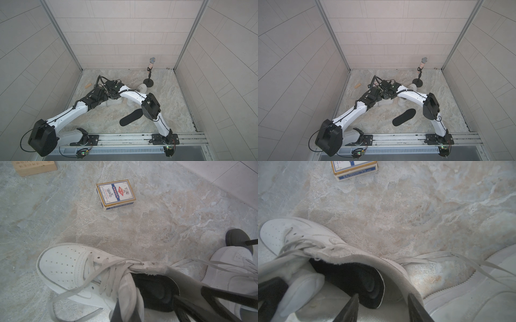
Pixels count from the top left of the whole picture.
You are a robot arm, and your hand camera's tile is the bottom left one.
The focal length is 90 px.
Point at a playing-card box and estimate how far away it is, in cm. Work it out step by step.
Position in the image: (115, 195)
Opposite edges: (99, 197), (132, 190)
Size in the image = √((132 - 99)² + (197 - 190)²) = 34 px
Physical size ≈ 8.6 cm
Distance from the camera = focal length × physical size / size in the image = 90 × 8.6 / 34 = 22.8 cm
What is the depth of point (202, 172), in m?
0.352
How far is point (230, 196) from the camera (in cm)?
37.0
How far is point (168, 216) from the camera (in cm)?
26.1
